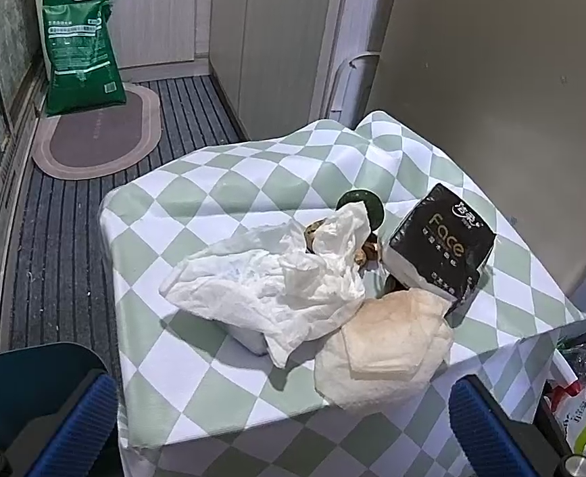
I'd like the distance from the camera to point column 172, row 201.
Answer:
approx. 26.8 centimetres
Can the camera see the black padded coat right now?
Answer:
no
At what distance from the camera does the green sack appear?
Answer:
approx. 106.2 centimetres
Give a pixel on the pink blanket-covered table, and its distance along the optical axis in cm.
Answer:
not in frame
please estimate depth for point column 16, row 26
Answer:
approx. 94.4 centimetres
